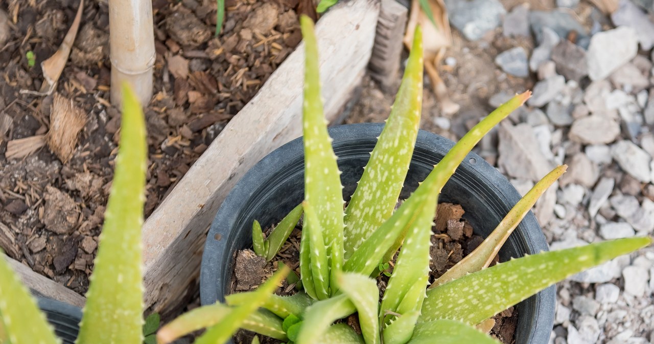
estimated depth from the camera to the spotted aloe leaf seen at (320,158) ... 686 mm
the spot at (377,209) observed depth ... 754 mm
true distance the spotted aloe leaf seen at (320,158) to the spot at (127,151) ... 171 mm
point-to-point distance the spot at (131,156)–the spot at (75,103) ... 394 mm
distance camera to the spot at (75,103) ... 928 mm
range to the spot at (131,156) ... 563 mm
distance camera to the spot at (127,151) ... 562 mm
